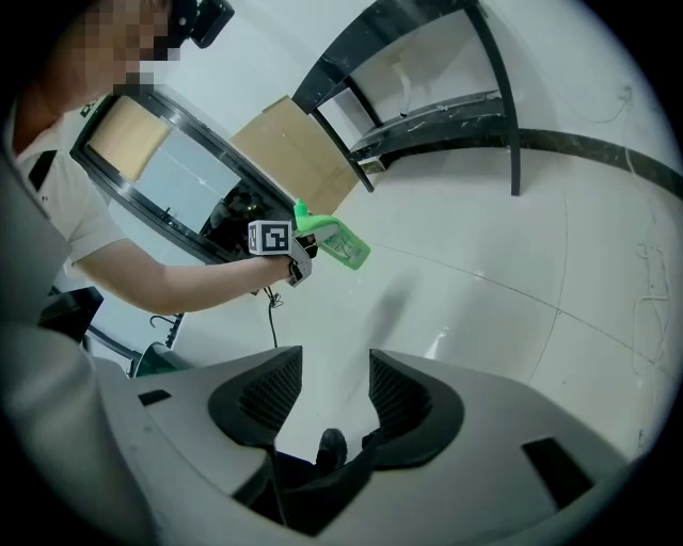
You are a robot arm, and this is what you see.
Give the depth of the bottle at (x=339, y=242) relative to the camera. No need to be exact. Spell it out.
Forty centimetres.
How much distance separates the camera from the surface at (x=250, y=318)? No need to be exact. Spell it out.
One hundred fifteen centimetres.
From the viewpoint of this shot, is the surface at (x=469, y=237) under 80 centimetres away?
Yes.
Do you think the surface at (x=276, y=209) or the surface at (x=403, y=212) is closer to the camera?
The surface at (x=403, y=212).
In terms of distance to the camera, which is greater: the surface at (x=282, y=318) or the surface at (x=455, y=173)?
The surface at (x=282, y=318).
